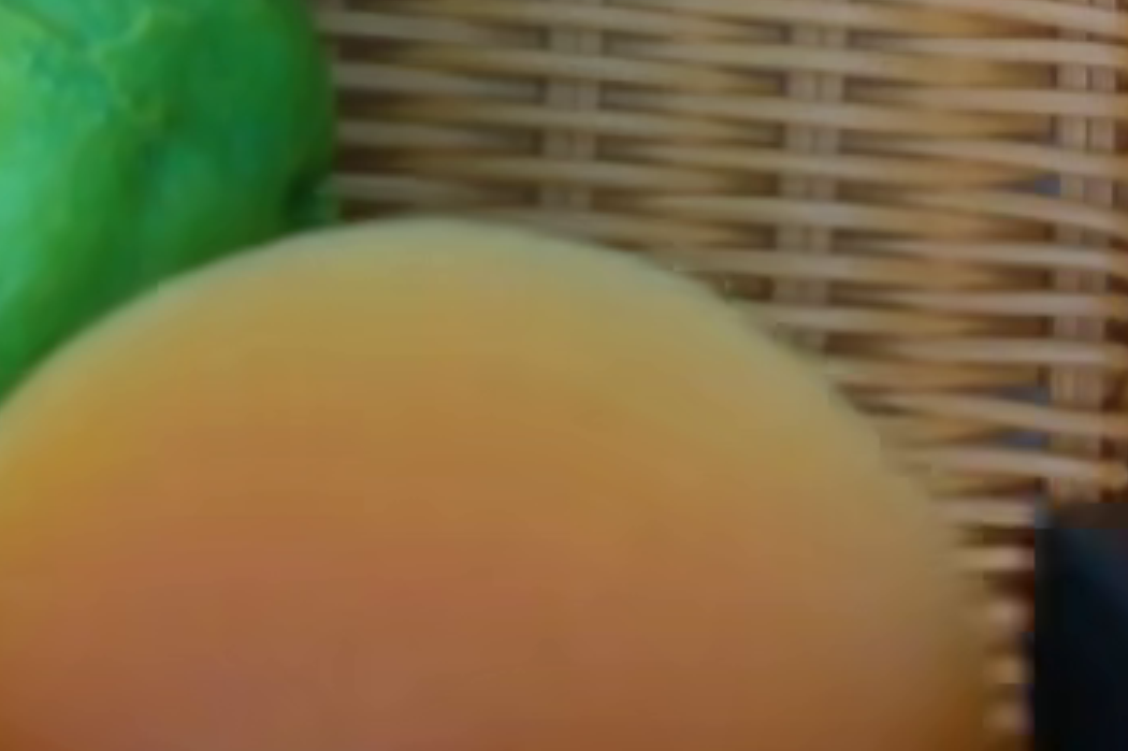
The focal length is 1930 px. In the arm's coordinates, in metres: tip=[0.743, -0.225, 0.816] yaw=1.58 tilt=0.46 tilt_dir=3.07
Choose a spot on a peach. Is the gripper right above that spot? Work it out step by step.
Peach: pixel (430, 604)
Spot straight below the gripper: (435, 627)
Offset right in the picture ≈ -0.003 m
Offset up in the picture ≈ 0.007 m
Picture right, in the arm's axes = (cos(yaw), sin(yaw)) = (cos(1.58), sin(1.58)) = (-0.009, 1.000)
Picture up, in the arm's axes = (-sin(yaw), cos(yaw)) = (-1.000, -0.009)
Move = offset right · picture right + offset up · picture up = -0.003 · (-0.009, 1.000) + 0.007 · (-1.000, -0.009) = (-0.007, -0.003) m
New position = tip + move = (0.743, -0.225) + (-0.007, -0.003) = (0.736, -0.228) m
Distance to move = √((-0.007)² + (-0.003)²) = 0.008 m
Lined up (within 0.02 m)? 0.008 < 0.02, so yes
